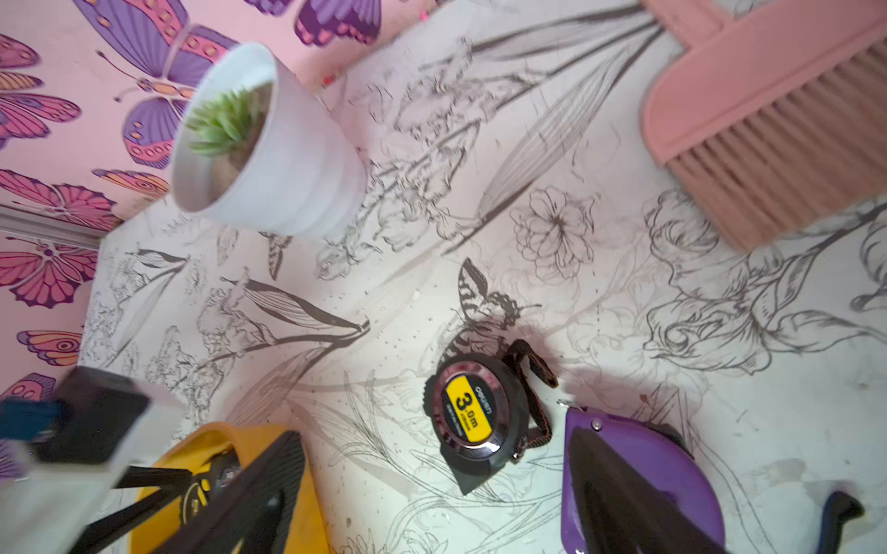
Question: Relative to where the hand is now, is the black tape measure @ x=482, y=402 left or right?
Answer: Right

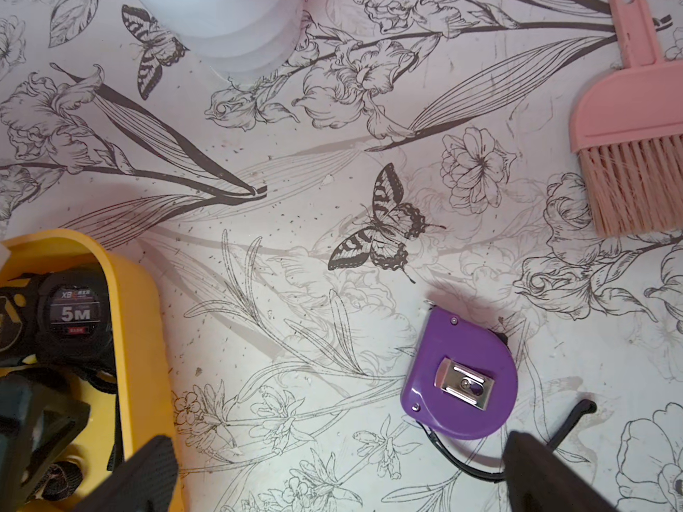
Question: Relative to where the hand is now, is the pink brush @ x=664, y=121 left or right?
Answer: Right

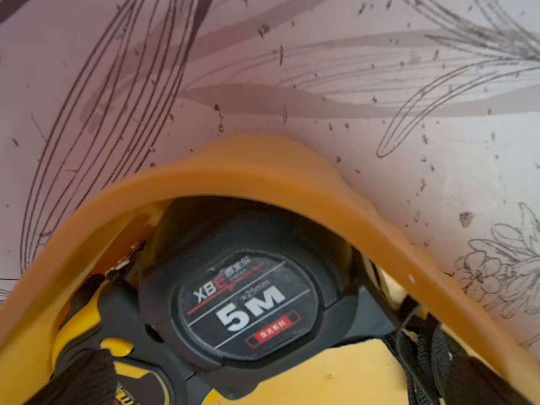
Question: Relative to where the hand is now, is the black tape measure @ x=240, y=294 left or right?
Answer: Left

